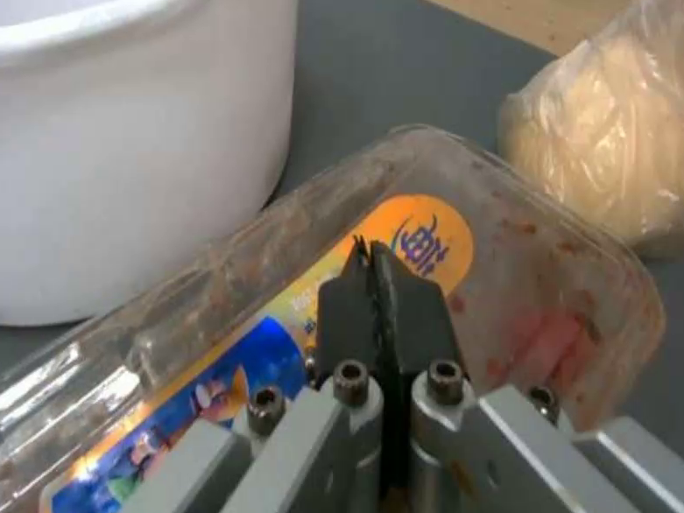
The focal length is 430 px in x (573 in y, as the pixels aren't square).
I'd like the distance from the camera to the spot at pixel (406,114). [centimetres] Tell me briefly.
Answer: That's 27.1 cm.
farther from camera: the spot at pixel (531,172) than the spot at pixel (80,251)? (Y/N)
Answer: Y
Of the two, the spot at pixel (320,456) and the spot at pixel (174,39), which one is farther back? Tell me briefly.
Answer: The spot at pixel (174,39) is more distant.
